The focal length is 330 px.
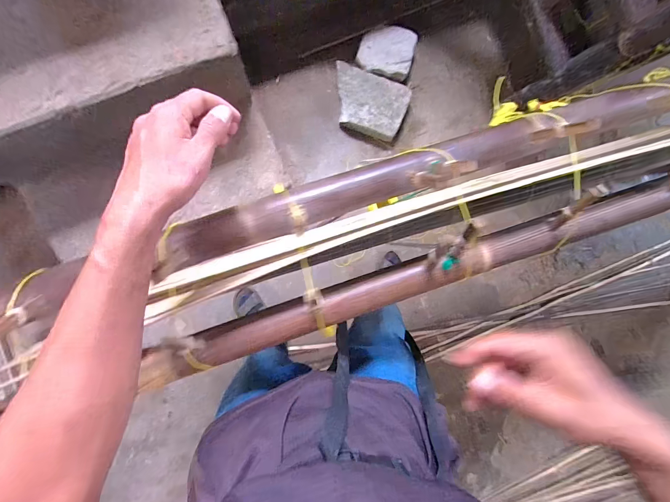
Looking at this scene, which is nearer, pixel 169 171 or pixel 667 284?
pixel 169 171

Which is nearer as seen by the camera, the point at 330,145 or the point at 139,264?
the point at 139,264

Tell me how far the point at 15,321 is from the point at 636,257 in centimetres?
190.7

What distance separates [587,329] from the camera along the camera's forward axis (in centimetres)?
138.2

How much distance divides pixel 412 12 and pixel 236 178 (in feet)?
2.889

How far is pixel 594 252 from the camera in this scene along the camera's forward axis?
4.401 feet

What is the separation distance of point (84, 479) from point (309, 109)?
1222mm

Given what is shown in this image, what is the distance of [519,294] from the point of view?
1365 millimetres

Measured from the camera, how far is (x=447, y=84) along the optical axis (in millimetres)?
1286

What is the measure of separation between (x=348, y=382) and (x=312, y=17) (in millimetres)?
1163

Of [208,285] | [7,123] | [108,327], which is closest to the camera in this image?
[108,327]

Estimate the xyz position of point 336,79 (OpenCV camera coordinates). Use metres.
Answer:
(0.004, -0.630, 1.200)

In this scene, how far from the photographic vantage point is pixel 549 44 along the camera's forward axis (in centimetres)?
91.4

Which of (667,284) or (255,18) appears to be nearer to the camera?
(255,18)

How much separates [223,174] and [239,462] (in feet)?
2.778

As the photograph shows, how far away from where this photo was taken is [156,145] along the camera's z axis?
25.0cm

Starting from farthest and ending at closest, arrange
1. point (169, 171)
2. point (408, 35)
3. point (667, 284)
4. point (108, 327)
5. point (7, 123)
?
point (667, 284), point (408, 35), point (7, 123), point (169, 171), point (108, 327)

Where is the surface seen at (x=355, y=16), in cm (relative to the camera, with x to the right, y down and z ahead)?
(7.0, -78.7, 109.5)

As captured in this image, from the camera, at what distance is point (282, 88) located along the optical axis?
1192 mm

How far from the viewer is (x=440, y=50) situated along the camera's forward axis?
124.4 cm

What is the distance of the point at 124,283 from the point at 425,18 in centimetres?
137.4

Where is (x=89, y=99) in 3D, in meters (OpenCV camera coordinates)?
(-0.548, -0.338, 0.728)

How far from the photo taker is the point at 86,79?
28.22 inches
